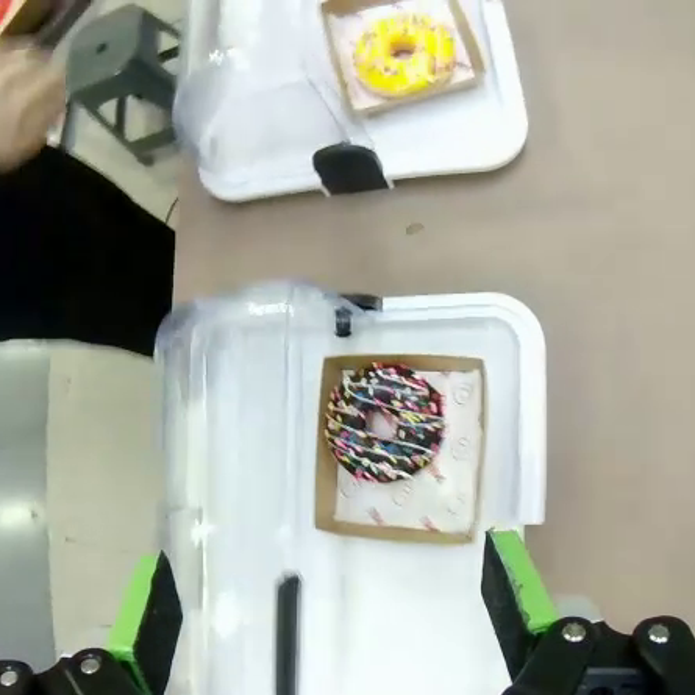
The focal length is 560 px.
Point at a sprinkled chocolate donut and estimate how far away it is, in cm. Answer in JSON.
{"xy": [394, 391], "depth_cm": 42.5}
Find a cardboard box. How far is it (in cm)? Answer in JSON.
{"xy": [335, 366], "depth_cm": 44.9}
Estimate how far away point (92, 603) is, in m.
1.666
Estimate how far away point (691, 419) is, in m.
0.387
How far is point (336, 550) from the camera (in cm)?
46.8
